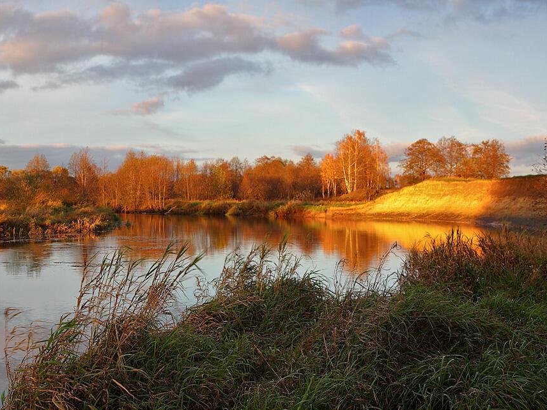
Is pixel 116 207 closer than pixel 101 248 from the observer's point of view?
No

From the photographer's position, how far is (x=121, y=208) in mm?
52465

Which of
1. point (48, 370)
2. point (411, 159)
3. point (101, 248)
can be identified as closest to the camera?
point (48, 370)

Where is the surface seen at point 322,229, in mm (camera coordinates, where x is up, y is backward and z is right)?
(-1427, -30505, 2826)

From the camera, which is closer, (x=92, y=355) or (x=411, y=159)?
(x=92, y=355)

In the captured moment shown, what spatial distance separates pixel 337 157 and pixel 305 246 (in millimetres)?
45302

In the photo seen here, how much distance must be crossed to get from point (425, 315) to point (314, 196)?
213 ft

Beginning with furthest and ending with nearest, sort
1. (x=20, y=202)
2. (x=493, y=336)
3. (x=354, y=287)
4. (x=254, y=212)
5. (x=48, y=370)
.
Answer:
(x=254, y=212) → (x=20, y=202) → (x=354, y=287) → (x=493, y=336) → (x=48, y=370)

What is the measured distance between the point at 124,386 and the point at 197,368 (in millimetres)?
649

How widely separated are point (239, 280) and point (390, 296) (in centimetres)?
207

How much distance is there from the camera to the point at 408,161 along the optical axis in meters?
67.7

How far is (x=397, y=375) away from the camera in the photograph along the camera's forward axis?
495cm

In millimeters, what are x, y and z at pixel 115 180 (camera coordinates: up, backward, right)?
(2548, -53972, -16330)

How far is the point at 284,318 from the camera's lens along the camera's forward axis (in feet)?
22.4

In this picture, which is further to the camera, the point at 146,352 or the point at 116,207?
the point at 116,207

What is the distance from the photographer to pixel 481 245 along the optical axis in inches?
383

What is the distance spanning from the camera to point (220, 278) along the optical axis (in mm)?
7962

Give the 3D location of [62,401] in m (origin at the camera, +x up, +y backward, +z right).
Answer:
(-1.53, -4.03, -1.64)

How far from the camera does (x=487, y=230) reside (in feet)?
94.1

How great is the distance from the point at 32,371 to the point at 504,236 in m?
8.77

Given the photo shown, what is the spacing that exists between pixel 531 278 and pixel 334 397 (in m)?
5.60

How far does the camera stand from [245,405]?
172 inches

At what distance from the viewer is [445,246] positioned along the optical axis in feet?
31.8
